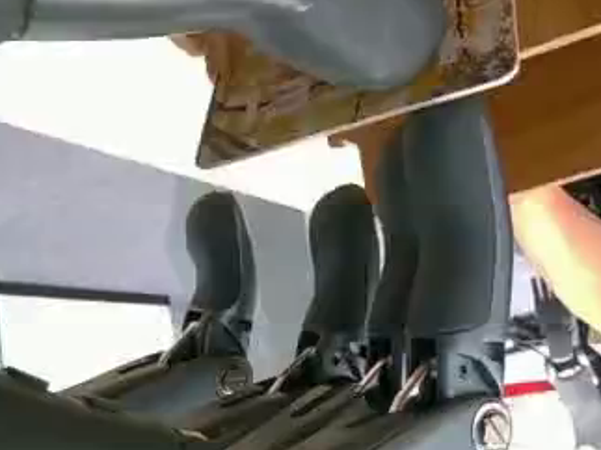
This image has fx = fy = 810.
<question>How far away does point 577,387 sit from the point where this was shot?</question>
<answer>179.1 centimeters</answer>
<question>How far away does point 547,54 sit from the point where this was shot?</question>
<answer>18.9 centimeters</answer>
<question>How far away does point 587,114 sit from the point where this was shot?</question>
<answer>18.1 centimeters</answer>
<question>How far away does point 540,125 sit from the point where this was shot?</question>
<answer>18.6 centimeters</answer>
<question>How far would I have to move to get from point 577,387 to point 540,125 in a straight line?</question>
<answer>175.7 centimeters</answer>
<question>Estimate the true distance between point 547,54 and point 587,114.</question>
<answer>1.9 centimeters</answer>
